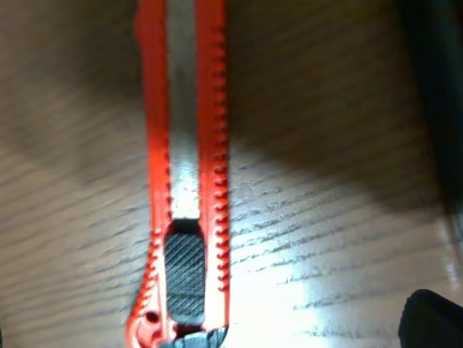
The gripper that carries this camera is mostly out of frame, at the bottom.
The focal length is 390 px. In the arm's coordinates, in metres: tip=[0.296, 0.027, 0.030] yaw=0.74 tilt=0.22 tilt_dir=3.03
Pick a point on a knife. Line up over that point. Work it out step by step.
Knife: pixel (181, 193)
Where the gripper would land: (201, 262)
Offset right in the picture ~ -0.007 m
Offset up in the picture ~ 0.023 m
Picture right, in the arm's axes = (cos(yaw), sin(yaw)) = (cos(0.74), sin(0.74)) = (0.738, 0.674)
Picture up, in the arm's axes = (-sin(yaw), cos(yaw)) = (-0.674, 0.738)
Move = offset right * picture right + offset up * picture up = -0.007 * (0.738, 0.674) + 0.023 * (-0.674, 0.738) = (-0.021, 0.012) m
New position = tip + move = (0.296, 0.027) + (-0.021, 0.012) = (0.275, 0.039) m
Distance to move = sqrt((-0.021)**2 + 0.012**2) = 0.024 m
Already lined up (within 0.02 m)? 0.024 >= 0.02, so no
